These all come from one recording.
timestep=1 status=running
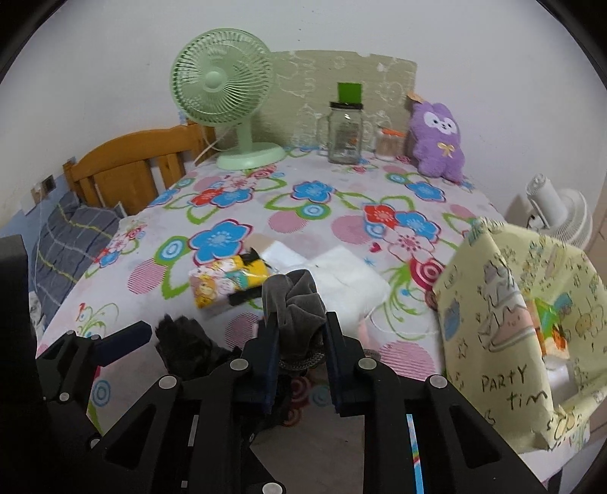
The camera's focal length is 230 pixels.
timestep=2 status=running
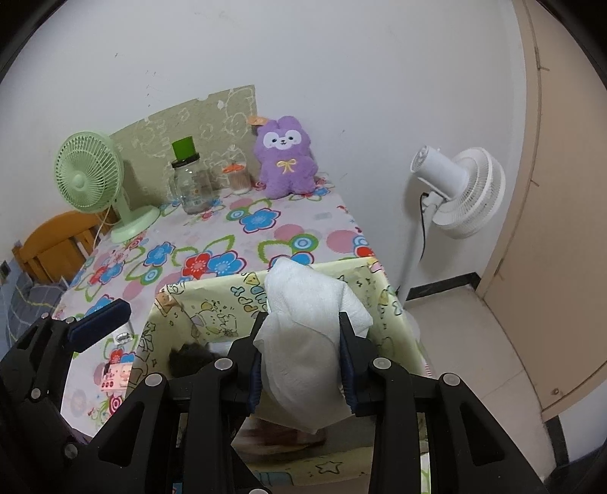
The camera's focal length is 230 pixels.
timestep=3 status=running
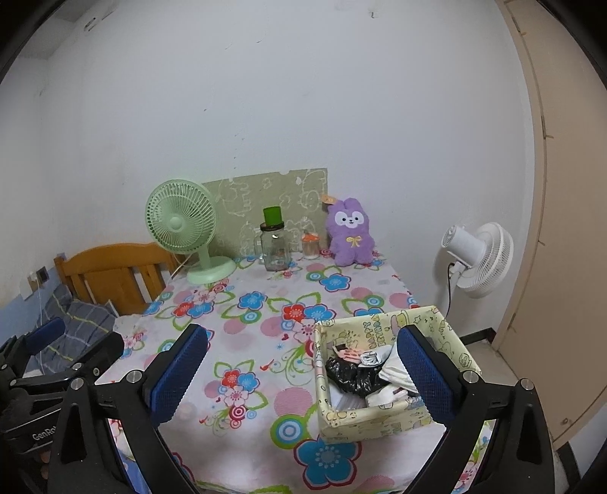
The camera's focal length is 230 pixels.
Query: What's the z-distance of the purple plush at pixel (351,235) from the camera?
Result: 67.9 centimeters.
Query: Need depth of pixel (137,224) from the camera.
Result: 76.6 centimeters.
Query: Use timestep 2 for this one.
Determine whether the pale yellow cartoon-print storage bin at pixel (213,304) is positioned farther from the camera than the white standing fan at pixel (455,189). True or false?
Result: False.
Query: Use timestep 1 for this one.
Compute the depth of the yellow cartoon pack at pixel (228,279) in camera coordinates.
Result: 20.0 centimeters.
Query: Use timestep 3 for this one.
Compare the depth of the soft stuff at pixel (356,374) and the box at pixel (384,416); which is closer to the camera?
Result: The box.
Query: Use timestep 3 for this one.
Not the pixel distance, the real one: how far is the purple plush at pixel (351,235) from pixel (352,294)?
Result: 20.1 centimeters.
